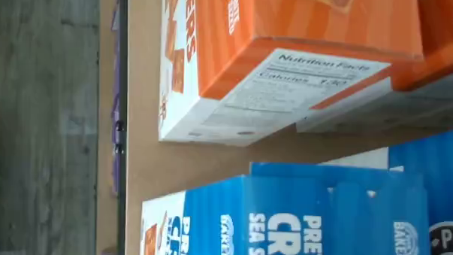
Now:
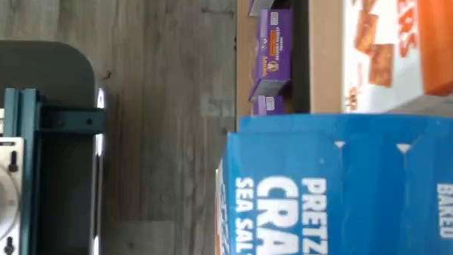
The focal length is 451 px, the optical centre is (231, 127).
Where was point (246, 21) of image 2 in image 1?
[109, 35]
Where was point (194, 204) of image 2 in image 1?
[51, 231]
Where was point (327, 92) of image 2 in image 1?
[144, 101]
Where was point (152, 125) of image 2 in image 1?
[2, 144]
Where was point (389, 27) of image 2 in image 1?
[182, 32]
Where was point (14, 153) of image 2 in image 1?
out of view
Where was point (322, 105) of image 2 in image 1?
[139, 115]
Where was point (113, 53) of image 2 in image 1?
out of view
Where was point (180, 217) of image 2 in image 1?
[33, 245]
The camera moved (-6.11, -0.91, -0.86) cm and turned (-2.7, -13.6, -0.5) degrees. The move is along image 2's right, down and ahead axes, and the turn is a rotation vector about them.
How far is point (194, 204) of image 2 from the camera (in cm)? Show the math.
Same point in image 1: (51, 231)
Lens distortion: small
Corrected for the turn = (51, 231) rotated by (2.7, 13.6, 0.5) degrees = (167, 202)
Shift in x = 167 - 194 = -27 px
Pixels from centre = 167 - 231 = -64 px
Depth = (focal length * move right - pixels from centre * move ahead) / shift = (451 * (-6.11) - (-64) * (-0.86)) / (-27) = (-2755.61 - 55.04) / (-27) = -2810.65 / (-27) = 104.1 cm
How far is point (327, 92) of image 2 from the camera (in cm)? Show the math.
Same point in image 1: (144, 101)
Lens distortion: small
Corrected for the turn = (144, 101) rotated by (2.7, 13.6, 0.5) degrees = (252, 80)
Shift in x = 252 - 327 = -75 px
Pixels from centre = 252 - 231 = 21 px
Depth = (focal length * move right - pixels from centre * move ahead) / shift = (451 * (-6.11) - 21 * (-0.86)) / (-75) = (-2755.61 - (-18.06)) / (-75) = -2737.55 / (-75) = 36.5 cm
